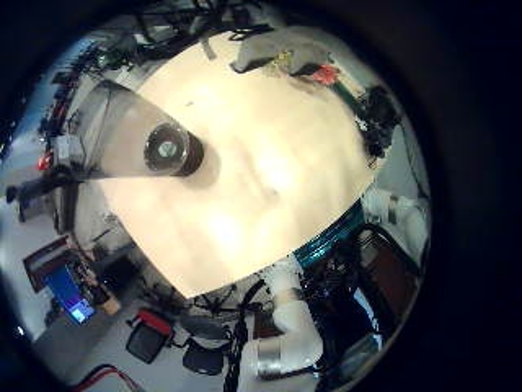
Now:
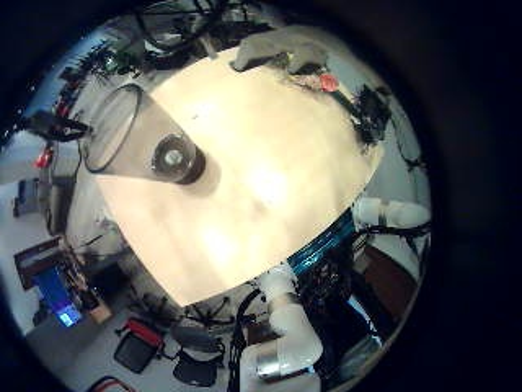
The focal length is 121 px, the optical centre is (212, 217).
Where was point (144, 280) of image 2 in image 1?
[152, 270]
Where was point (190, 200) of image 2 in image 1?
[190, 192]
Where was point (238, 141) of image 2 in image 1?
[239, 126]
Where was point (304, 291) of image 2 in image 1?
[310, 284]
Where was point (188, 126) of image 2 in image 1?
[182, 114]
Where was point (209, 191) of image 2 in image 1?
[209, 183]
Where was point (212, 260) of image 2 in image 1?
[216, 253]
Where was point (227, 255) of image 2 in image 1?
[230, 248]
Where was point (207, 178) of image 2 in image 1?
[207, 170]
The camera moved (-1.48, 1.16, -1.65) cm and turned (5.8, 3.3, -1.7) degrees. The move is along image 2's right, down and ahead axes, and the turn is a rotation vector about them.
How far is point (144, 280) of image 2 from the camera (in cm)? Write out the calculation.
Match in image 1: (152, 270)
Lens distortion: too large to triangulate
Depth by eye ~ 143.8 cm
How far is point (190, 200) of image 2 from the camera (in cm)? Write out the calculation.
Match in image 1: (190, 192)
Lens distortion: small
With the camera's turn undone = (190, 192) rotated by (-5.8, -3.3, 1.7) degrees = (184, 204)
Shift in x = 184 - 190 = -6 px, too small to triangulate
Depth by eye ~ 34.7 cm
